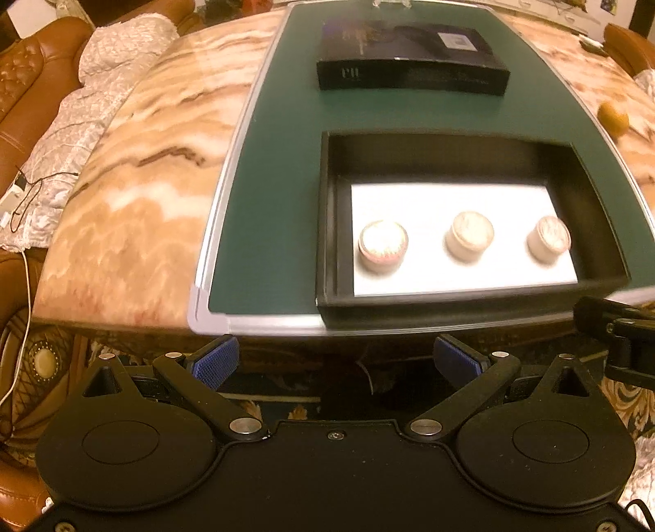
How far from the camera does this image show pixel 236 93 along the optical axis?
1.390ft

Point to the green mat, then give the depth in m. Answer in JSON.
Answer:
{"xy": [269, 204], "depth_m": 0.298}

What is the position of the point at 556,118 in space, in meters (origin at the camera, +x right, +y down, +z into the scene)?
(0.332, -0.217, 0.331)

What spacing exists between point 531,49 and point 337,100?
1.624 ft

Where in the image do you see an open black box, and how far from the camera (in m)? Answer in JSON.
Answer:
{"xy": [327, 228], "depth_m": 0.215}

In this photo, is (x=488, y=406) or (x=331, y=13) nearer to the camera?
(x=488, y=406)

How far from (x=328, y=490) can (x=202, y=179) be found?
1.210ft

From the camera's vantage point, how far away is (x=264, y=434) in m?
0.058

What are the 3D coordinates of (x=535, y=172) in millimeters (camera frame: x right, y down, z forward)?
(221, -101, 274)

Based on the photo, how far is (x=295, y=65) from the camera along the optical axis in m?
0.422

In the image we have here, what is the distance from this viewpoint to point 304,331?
23.9cm

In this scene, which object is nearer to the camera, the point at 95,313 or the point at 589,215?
the point at 589,215

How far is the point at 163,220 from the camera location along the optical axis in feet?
1.054

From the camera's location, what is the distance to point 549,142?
9.32 inches

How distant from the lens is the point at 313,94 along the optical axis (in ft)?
1.233

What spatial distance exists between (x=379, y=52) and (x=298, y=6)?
49.0 cm

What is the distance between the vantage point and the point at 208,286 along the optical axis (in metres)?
0.264

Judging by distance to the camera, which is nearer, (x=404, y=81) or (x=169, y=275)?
(x=169, y=275)

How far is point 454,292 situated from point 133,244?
34.7cm

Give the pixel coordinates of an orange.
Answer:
[613,119]
